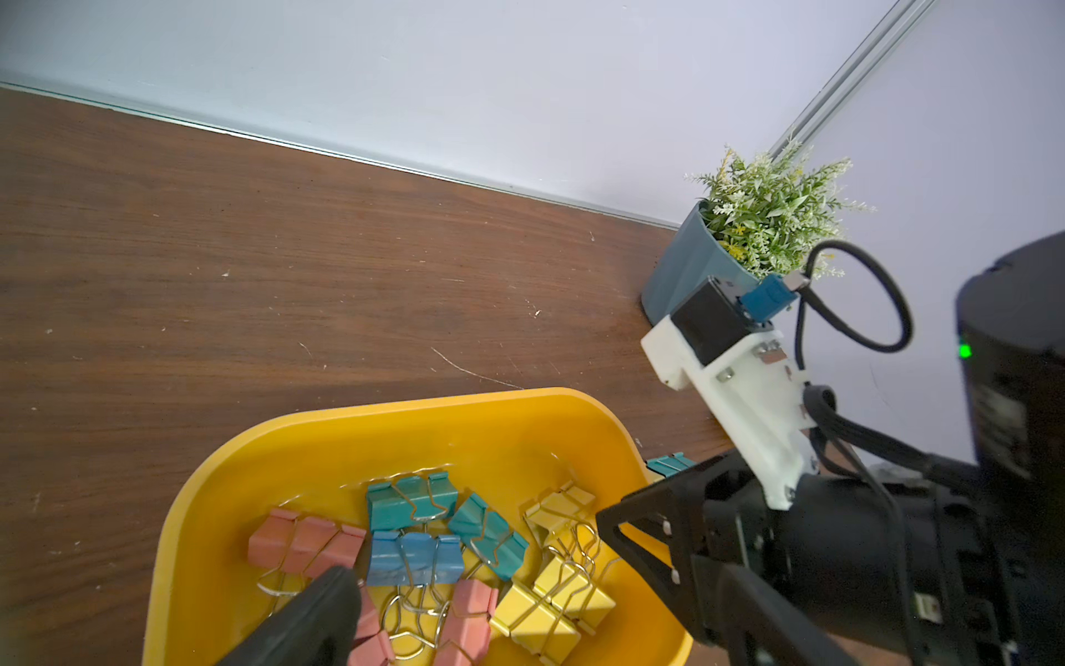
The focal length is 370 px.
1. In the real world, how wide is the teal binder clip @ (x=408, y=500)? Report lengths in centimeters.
The teal binder clip @ (x=408, y=500): about 3.0 cm.
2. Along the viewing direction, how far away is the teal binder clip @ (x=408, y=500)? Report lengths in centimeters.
Somewhere near 23.1 cm.
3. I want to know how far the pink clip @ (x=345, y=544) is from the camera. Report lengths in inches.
Estimated at 8.1 in.
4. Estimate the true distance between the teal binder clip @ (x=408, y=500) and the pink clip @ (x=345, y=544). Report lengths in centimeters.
About 3.9 cm apart.
